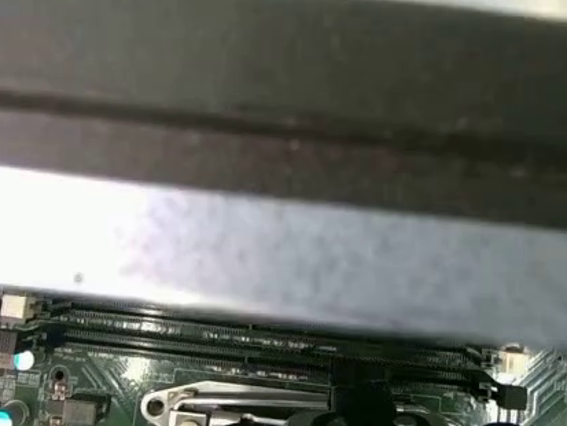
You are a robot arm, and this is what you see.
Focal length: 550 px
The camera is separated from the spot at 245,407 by 174 millimeters.
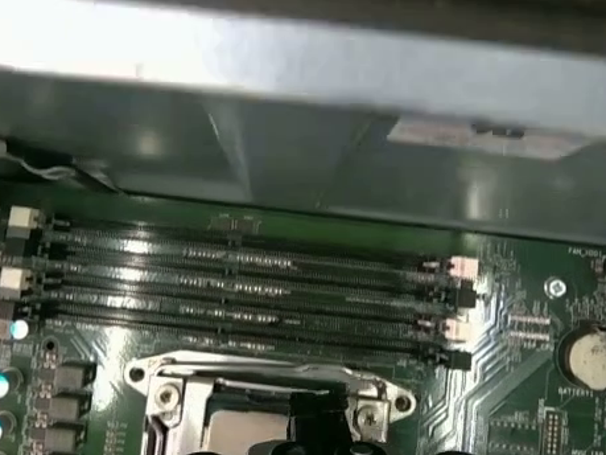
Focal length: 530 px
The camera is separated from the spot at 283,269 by 187 millimeters.
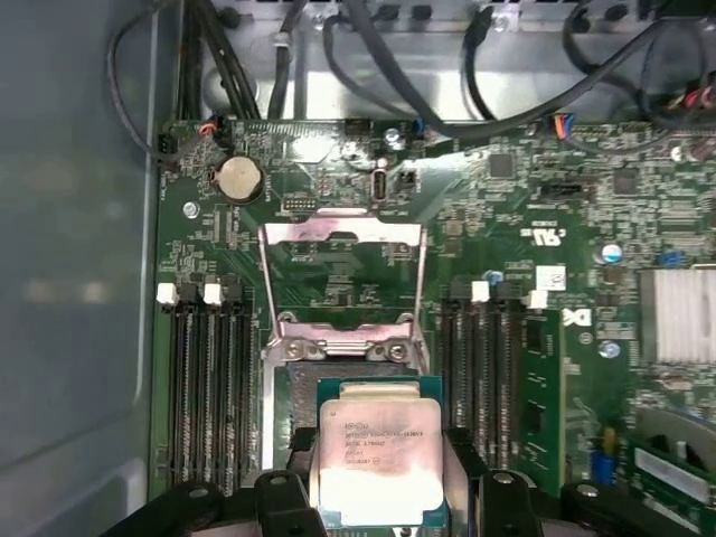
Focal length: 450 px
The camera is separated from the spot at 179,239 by 209 millimeters.
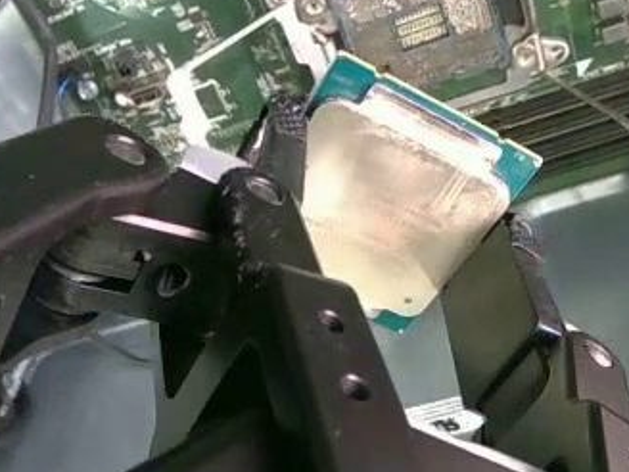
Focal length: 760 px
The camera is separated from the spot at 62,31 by 300 millimeters.
